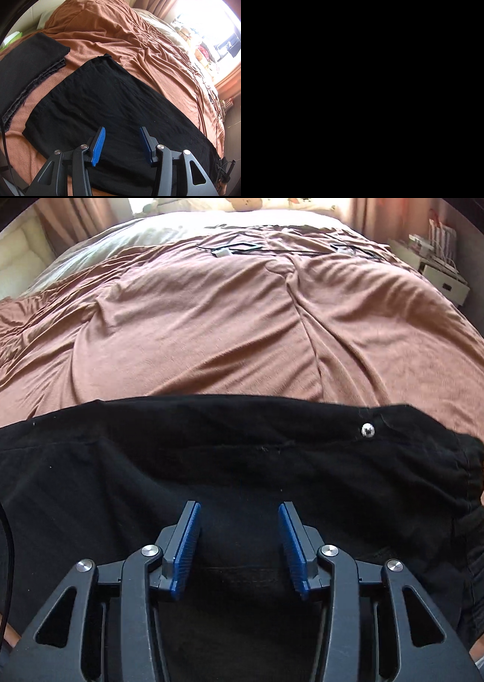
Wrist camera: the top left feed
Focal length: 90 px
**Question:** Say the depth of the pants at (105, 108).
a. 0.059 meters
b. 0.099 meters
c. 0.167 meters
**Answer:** c.

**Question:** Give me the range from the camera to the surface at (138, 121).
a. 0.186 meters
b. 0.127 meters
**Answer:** a.

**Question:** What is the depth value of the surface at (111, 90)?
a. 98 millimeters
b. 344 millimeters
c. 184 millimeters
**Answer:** c.

